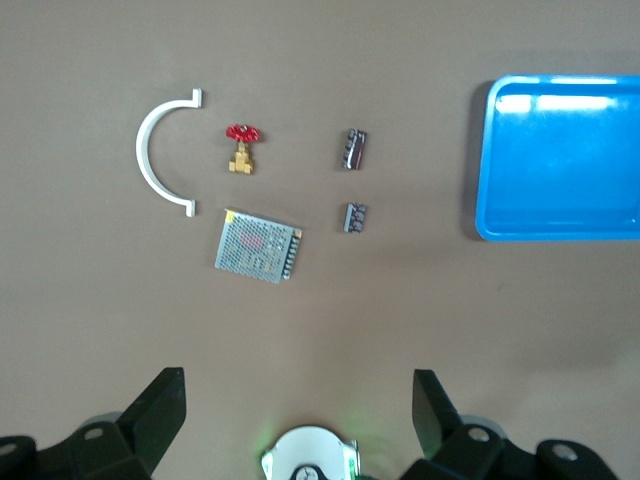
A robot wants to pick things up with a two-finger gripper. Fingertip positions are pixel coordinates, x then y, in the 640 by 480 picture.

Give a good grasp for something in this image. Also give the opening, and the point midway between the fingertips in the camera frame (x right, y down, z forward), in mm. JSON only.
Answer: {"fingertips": [[339, 147], [368, 153]], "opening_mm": 50, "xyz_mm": [51, -154, 636]}

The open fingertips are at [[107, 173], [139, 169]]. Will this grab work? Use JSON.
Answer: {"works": false, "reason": "misses"}

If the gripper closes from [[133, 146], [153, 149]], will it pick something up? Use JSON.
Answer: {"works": true}

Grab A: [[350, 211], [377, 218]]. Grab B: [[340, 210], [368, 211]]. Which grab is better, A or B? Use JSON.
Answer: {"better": "B", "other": "finger_hits_object"}

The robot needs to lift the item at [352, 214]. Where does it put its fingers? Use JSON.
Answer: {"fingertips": [[339, 213], [367, 218]]}

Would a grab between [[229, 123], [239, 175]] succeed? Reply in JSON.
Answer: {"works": true}

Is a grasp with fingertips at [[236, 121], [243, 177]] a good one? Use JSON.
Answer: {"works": true}

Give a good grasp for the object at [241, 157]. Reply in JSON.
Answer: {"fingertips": [[235, 176], [245, 120]]}

